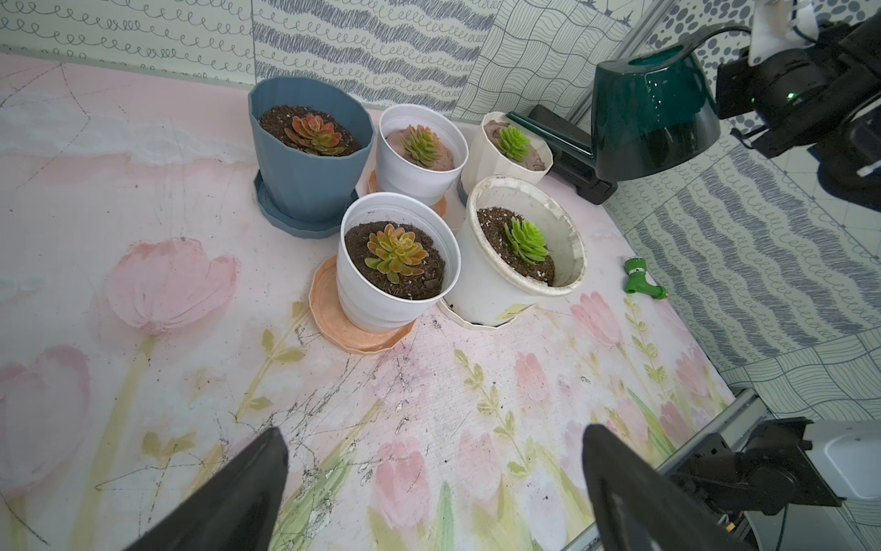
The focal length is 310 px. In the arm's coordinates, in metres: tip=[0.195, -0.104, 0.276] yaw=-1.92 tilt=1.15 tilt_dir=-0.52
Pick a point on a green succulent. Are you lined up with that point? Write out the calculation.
Green succulent: pixel (527, 242)
Where the gripper would land if lowered vertically: (337, 494)
Gap right in the image ≈ 0.176 m
Gap up in the image ≈ 0.243 m
Image right, in the arm's axes = (cos(yaw), sin(yaw)) = (cos(-1.92), sin(-1.92)) = (-0.342, -0.940)
Image up, in the arm's axes = (-sin(yaw), cos(yaw)) = (0.940, -0.342)
Move = gap right × image right + gap up × image up = 0.176 × (-0.342, -0.940) + 0.243 × (0.940, -0.342) = (0.168, -0.249) m
Target = tip + move = (0.195, -0.104) + (0.168, -0.249) = (0.363, -0.353) m
Length of the move = √(0.168² + (-0.249)²) = 0.300 m
Lined up (within 0.02 m)? 0.300 ≥ 0.02, so no
